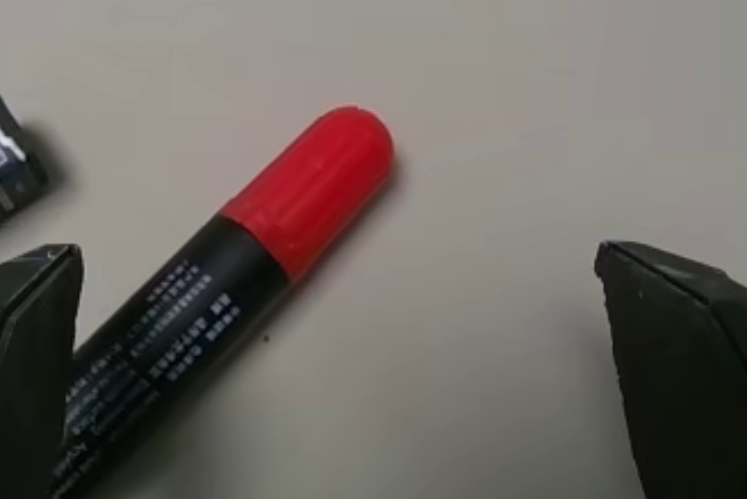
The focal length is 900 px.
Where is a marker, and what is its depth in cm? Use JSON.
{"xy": [201, 306], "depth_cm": 14.3}
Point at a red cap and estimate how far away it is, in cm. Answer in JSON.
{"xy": [317, 185], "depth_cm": 15.2}
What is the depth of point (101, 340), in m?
0.14
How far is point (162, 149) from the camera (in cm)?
16.2
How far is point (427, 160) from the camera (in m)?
0.16
